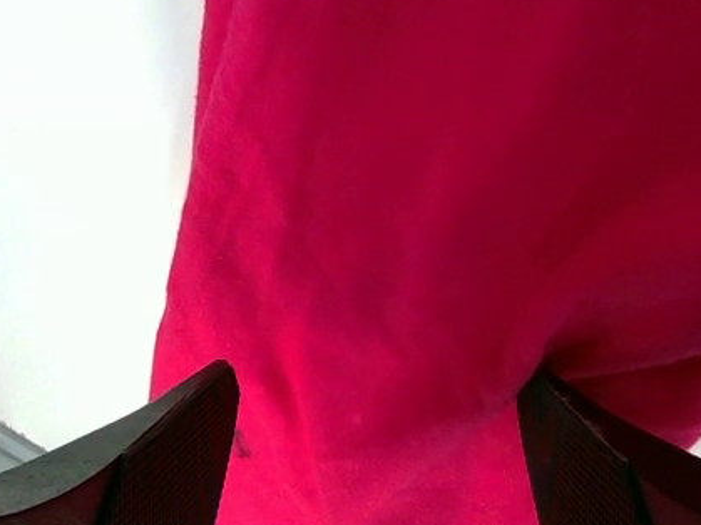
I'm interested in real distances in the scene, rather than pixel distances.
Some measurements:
For the log: distance between point <295, 410> and point <596, 455>? Roughly is fine. Use a full sentence. -> As the crow flies, point <295, 410> to point <596, 455> is 9 cm.
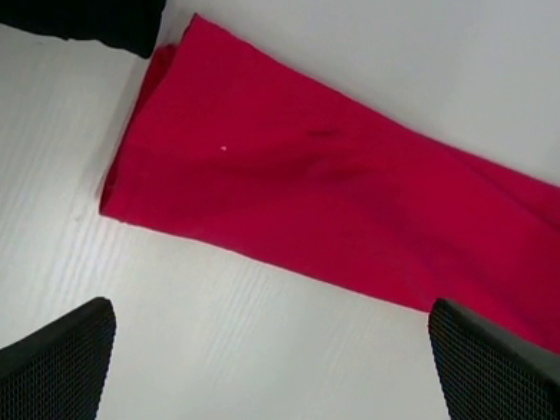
For the log: distance between point <22, 250> and point <499, 92>? Roughly is fine. Use a full sentence. -> As the crow flies, point <22, 250> to point <499, 92> is 35 cm.
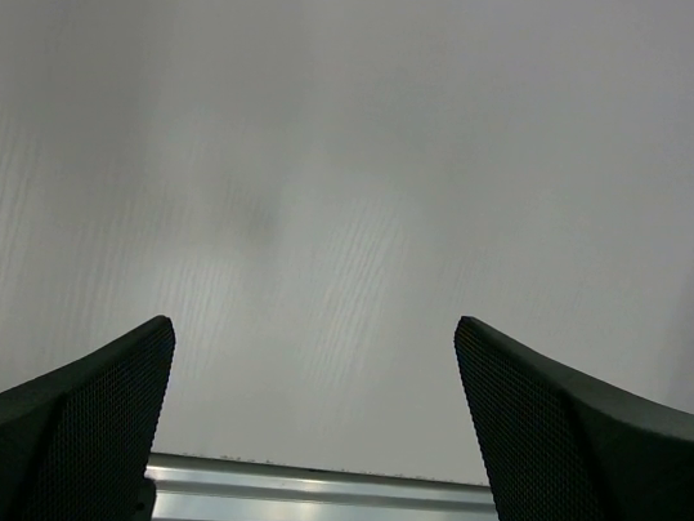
For the log: distance between the aluminium rail at <323, 512> and point <175, 152>? Roughly is fine. Use a full sentence. -> As the crow flies, the aluminium rail at <323, 512> to point <175, 152> is 28 cm.
